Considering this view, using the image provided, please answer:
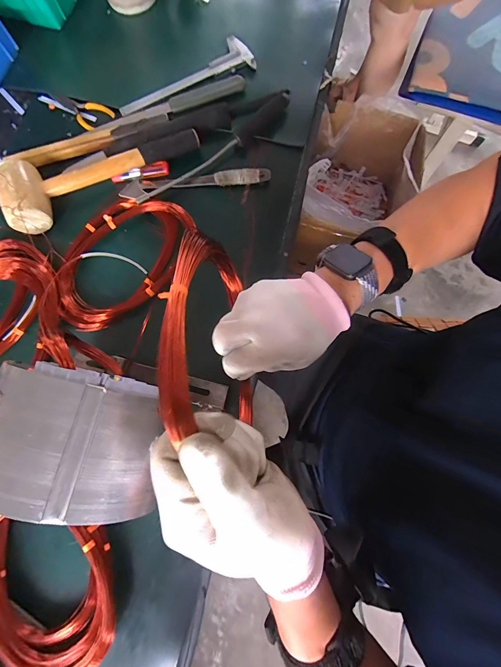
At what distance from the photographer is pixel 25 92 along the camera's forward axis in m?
0.516

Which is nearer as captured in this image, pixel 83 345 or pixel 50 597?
pixel 83 345

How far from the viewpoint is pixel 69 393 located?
0.205m

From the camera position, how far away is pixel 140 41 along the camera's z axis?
0.577 m

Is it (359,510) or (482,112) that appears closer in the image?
(359,510)

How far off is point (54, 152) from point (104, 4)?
0.319 m

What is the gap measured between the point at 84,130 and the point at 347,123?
775mm

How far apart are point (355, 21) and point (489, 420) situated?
254.3cm

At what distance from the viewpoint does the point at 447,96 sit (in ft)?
2.979

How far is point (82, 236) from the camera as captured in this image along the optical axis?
45.0 centimetres

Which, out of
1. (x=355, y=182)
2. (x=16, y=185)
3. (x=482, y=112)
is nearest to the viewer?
(x=16, y=185)

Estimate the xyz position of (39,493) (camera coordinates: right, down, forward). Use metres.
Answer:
(-0.134, 0.102, 0.193)

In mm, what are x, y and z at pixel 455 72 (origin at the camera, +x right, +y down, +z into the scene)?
(613, -780, 911)

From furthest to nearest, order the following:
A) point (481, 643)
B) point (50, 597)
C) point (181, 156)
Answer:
point (181, 156)
point (50, 597)
point (481, 643)

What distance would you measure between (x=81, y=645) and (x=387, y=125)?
50.04 inches

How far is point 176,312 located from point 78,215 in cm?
39.1

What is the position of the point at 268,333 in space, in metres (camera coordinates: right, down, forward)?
(0.015, 0.000, 0.245)

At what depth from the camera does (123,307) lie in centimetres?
41.2

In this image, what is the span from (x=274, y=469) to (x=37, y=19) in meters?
0.816

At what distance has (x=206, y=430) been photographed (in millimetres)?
173

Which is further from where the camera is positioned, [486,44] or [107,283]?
[486,44]

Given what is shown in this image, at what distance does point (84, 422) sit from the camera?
20.5 centimetres

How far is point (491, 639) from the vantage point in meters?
0.171
